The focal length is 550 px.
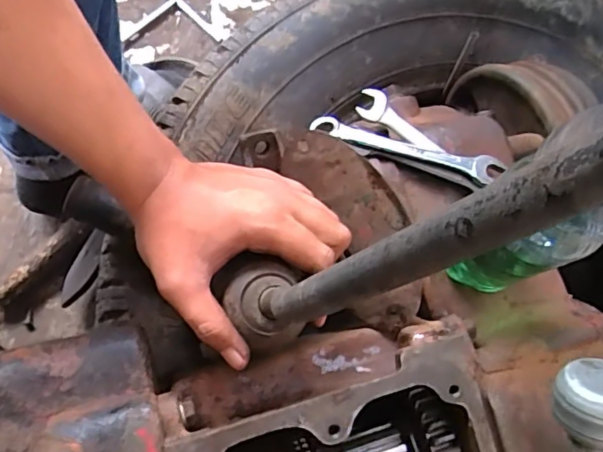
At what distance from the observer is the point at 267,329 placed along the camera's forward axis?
0.334 m

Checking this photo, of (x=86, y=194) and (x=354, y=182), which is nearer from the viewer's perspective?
(x=354, y=182)

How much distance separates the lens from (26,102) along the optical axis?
0.299 metres

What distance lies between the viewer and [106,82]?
1.028 feet

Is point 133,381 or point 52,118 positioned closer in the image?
point 52,118

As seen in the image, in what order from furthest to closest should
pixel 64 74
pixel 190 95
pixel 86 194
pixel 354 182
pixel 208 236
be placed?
pixel 190 95 > pixel 86 194 > pixel 354 182 > pixel 208 236 > pixel 64 74

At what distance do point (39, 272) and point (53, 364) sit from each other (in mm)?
351

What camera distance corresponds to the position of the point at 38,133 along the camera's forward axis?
31.8cm

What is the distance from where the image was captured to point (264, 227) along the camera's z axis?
32.9 cm

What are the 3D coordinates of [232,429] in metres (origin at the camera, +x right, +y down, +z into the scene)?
(-0.042, 0.124, 0.337)

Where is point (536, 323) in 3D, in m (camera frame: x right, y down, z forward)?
(0.175, 0.072, 0.415)

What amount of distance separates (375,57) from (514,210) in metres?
0.504

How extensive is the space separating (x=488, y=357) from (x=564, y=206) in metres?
0.300

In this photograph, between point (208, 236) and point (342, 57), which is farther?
point (342, 57)

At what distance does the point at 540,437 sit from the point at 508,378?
0.042 m

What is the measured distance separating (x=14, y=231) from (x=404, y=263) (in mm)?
673

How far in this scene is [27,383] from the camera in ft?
1.151

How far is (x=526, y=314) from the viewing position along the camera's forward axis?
16.60 inches

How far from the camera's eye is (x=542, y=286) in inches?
17.14

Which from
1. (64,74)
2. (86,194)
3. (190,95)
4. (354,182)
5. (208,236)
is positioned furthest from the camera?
(190,95)

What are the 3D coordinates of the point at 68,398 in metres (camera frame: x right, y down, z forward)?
(-0.149, 0.110, 0.353)

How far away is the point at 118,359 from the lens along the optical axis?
1.209 feet

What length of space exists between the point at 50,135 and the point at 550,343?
35.4cm
